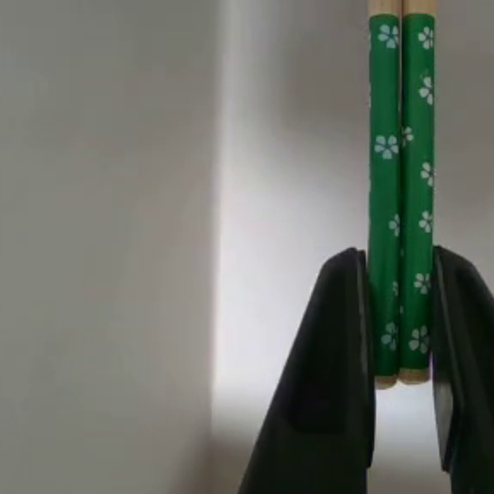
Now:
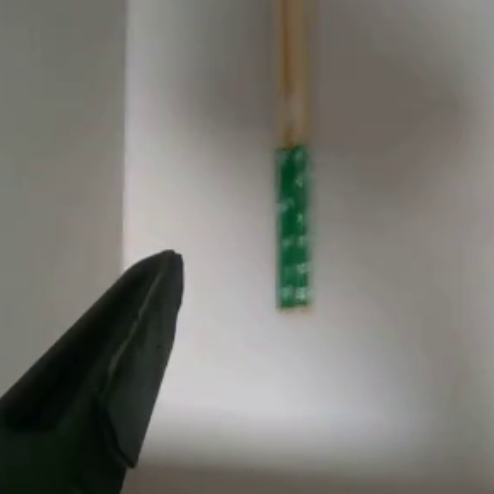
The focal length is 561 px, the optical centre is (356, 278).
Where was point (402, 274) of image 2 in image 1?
out of view
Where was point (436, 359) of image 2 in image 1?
out of view
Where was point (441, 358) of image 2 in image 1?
out of view
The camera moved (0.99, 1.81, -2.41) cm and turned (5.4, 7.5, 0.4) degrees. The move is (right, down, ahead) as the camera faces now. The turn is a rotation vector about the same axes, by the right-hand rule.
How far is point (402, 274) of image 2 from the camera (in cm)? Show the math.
In image 1: out of view, so can't triangulate
Estimated depth ~ 24.2 cm
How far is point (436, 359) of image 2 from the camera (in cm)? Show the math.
In image 1: out of view, so can't triangulate
Estimated depth ~ 24.1 cm
